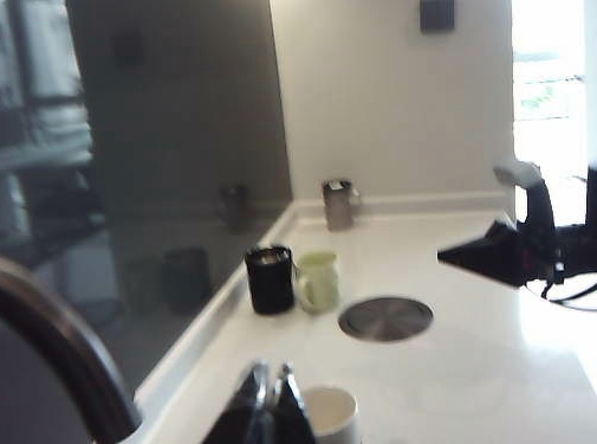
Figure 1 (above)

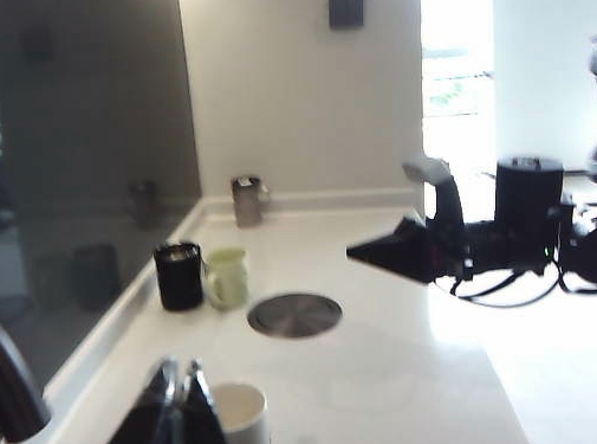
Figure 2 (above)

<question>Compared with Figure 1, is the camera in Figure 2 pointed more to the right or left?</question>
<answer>right</answer>
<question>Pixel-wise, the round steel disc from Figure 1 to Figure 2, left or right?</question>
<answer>left</answer>
